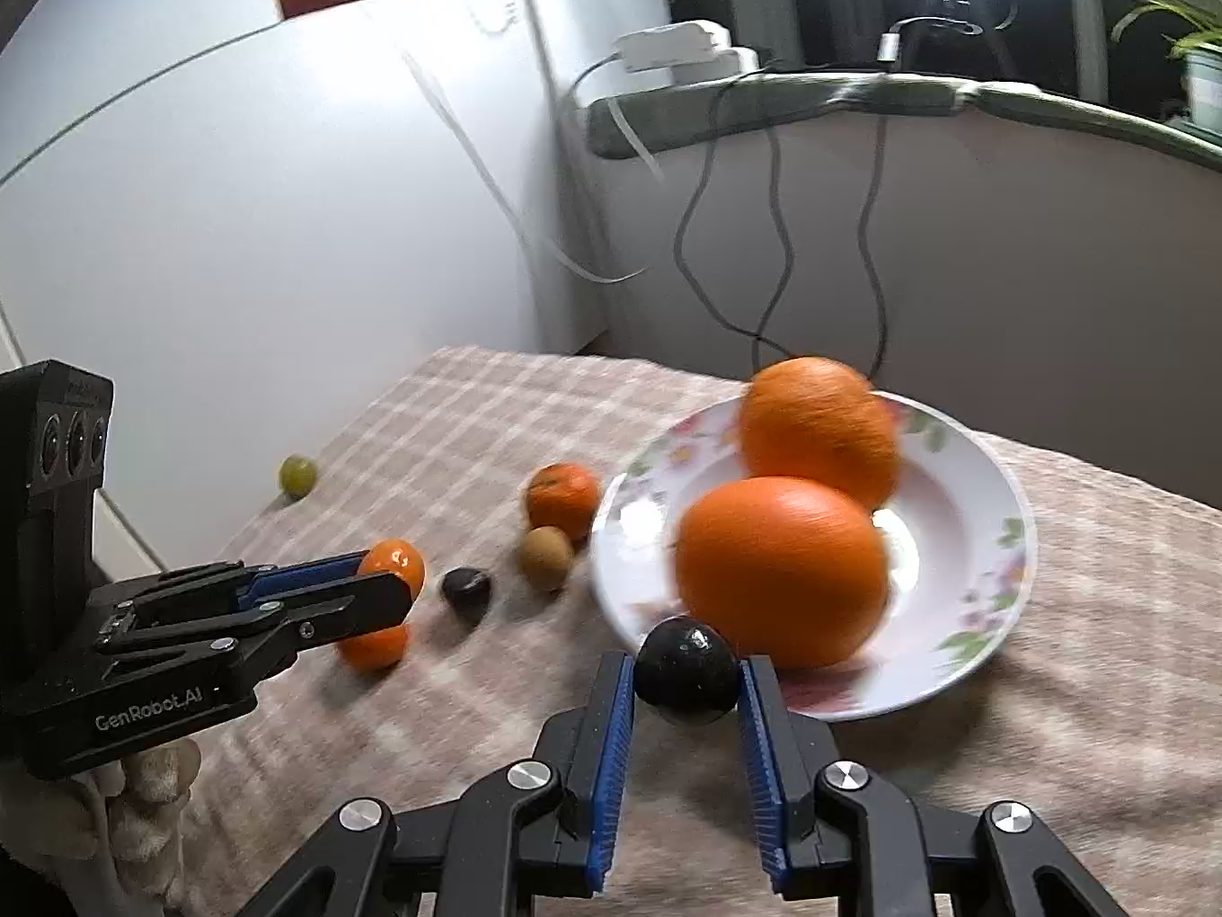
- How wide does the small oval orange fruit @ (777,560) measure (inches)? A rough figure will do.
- 3 in
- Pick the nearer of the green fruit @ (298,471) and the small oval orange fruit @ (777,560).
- The small oval orange fruit
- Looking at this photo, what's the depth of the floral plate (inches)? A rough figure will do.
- 8 in
